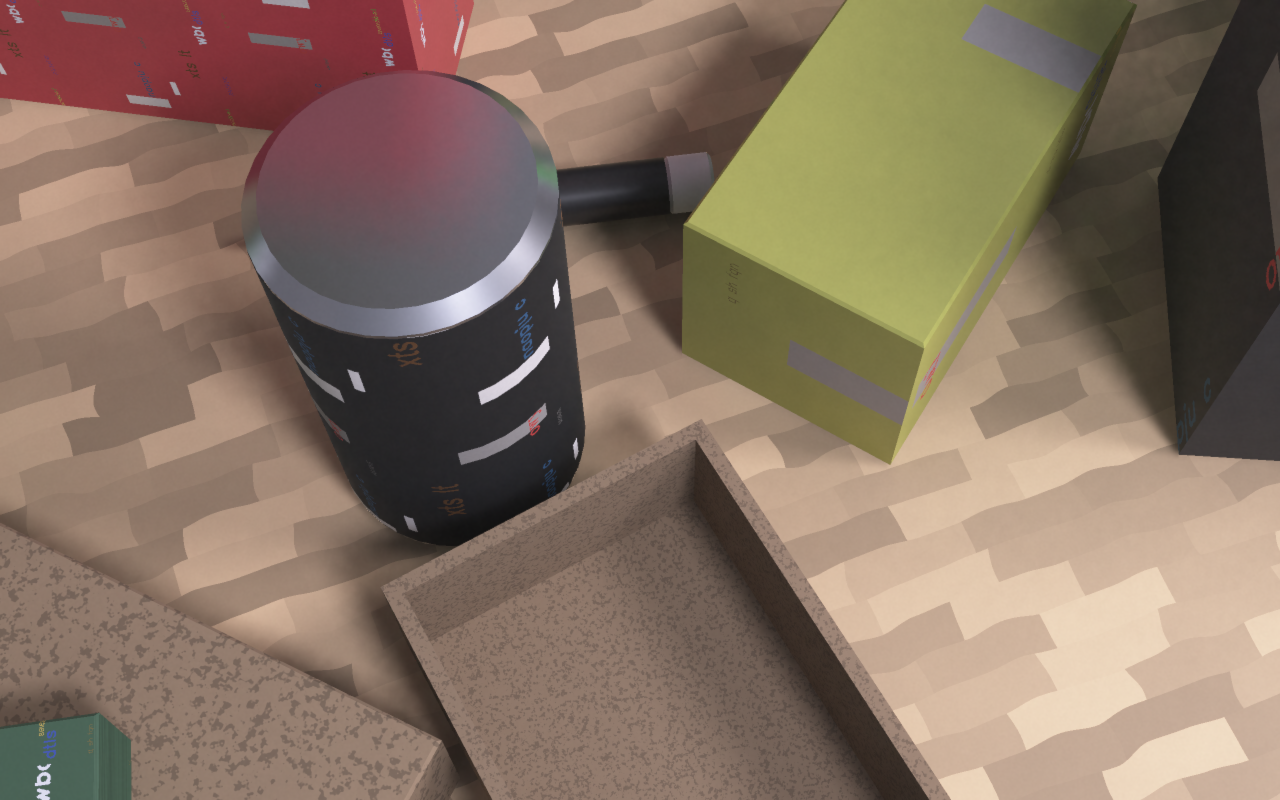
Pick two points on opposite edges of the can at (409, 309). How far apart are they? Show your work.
True span ≈ 6.4 cm
Endpoints: (296, 360), (564, 242)
Apparent span = √((564 - 296)² + (360 - 242)²) = 293 px
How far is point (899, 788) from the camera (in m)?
0.37
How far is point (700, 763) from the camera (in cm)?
39.8
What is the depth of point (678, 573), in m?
0.42
